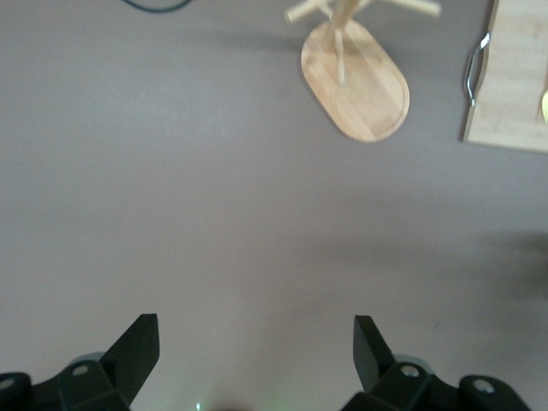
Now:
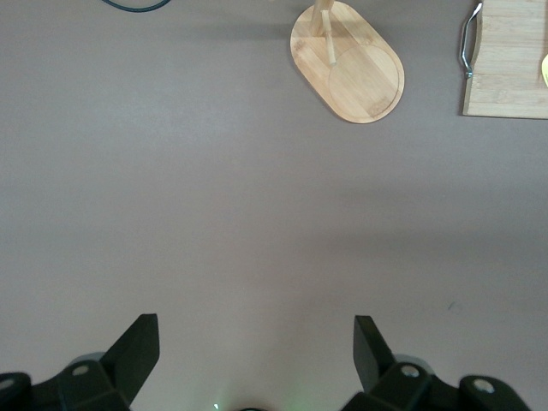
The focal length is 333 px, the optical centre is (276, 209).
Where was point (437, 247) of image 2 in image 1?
[427, 267]
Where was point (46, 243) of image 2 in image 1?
[43, 232]
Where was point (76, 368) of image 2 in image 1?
on the gripper
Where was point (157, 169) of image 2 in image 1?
[160, 169]
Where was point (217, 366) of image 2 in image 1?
[202, 367]
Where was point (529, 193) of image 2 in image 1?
[520, 222]
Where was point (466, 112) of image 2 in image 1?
[466, 139]
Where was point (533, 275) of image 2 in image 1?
[517, 301]
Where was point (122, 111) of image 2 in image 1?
[129, 109]
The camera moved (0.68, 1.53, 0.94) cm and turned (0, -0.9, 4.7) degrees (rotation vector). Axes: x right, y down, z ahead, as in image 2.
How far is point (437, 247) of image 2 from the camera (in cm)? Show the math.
Match in image 1: (427, 267)
Lens distortion: small
With the camera's turn undone = (427, 267) rotated by (0, 0.9, -4.7) degrees = (438, 255)
Shift in y = 255 − 247 = 8 px, too small to triangulate
Estimated depth ≈ 61.9 cm
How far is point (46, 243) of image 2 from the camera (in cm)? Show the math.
Match in image 1: (43, 232)
Lens distortion: small
With the camera's turn undone = (43, 232) rotated by (0, 0.9, -4.7) degrees = (53, 250)
Shift in x = 53 − 46 = 7 px, too small to triangulate
Estimated depth ≈ 62.5 cm
